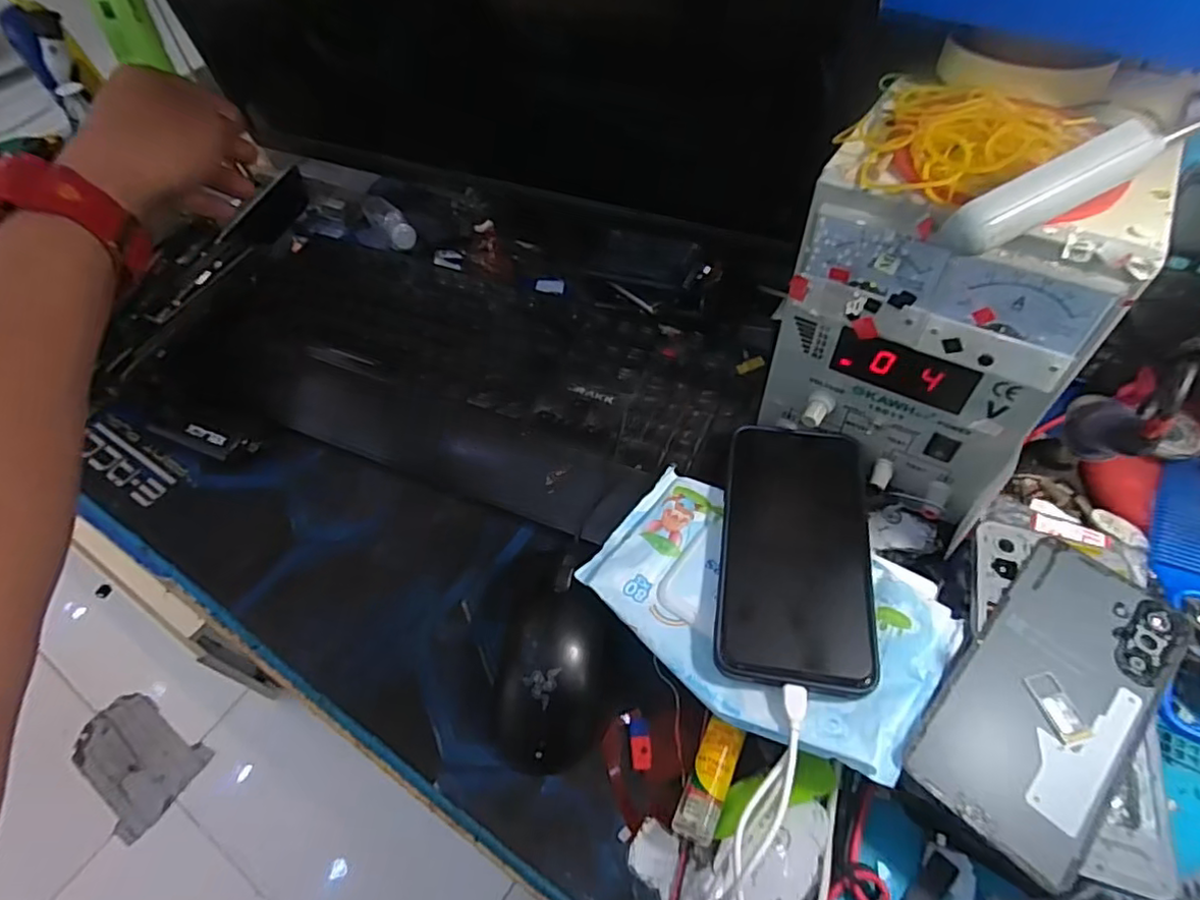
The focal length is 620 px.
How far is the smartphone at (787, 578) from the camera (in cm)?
35.2
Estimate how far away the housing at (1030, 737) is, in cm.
29.5
